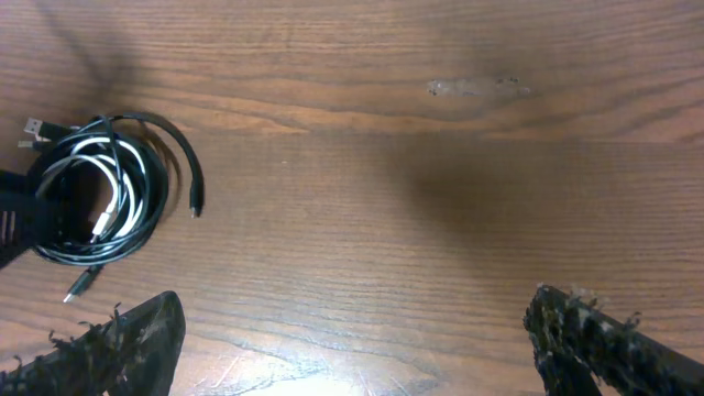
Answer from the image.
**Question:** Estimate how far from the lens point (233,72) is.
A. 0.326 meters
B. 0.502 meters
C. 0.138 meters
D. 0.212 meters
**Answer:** A.

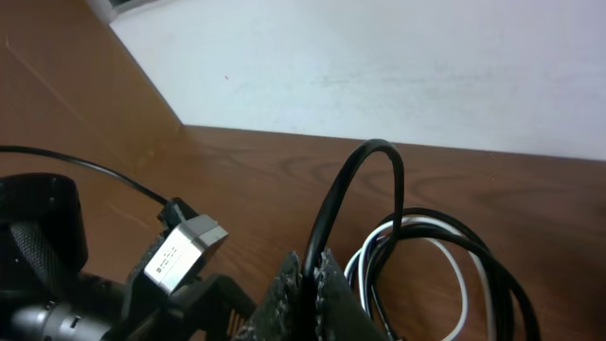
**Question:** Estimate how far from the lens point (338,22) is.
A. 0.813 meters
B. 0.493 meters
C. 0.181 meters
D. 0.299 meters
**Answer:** B.

